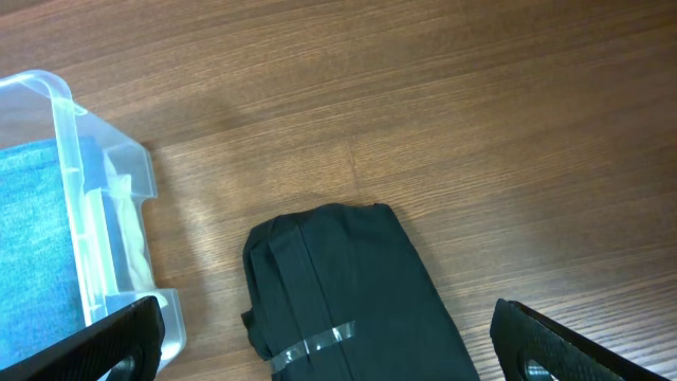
Straight-line distance, gripper fingertips to the dark garment located at 334,269? [inches] Answer: The dark garment located at 334,269 is located 8.7 inches from the end effector's fingertips.
